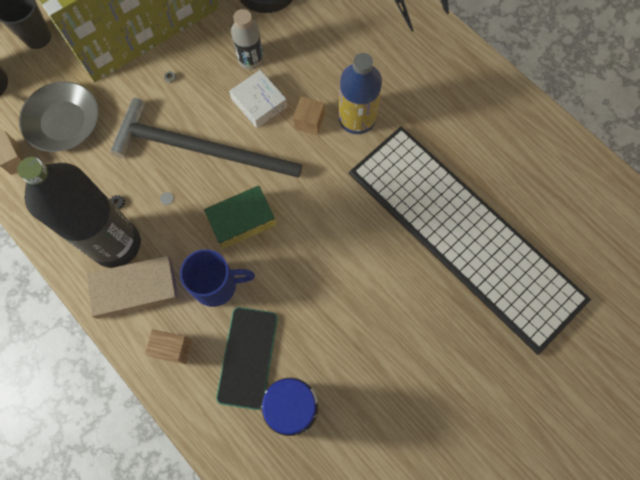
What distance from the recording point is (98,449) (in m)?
1.498

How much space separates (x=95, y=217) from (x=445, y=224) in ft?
1.815

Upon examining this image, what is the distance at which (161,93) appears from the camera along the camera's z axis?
1114mm

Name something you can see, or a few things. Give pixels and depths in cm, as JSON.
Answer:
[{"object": "box", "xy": [132, 287], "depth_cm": 97.7}, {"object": "cube", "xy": [309, 115], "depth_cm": 104.9}]

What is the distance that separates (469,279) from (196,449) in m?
0.510

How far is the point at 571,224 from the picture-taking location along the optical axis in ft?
3.383

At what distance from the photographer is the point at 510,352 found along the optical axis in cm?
96.7

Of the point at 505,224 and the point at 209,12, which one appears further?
the point at 209,12

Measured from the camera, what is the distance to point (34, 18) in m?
1.074

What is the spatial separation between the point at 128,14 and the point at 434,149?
582 millimetres

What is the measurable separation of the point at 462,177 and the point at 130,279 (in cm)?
59.1

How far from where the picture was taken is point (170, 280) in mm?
980

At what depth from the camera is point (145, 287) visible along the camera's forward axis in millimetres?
977

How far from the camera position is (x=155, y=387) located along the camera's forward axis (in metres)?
0.955

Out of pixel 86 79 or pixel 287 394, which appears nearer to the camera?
pixel 287 394

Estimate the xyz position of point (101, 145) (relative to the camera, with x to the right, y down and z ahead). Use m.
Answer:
(-0.393, -0.170, 1.083)

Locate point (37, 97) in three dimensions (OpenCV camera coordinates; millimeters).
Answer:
(-513, -259, 1094)

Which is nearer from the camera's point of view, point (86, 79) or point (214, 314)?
point (214, 314)
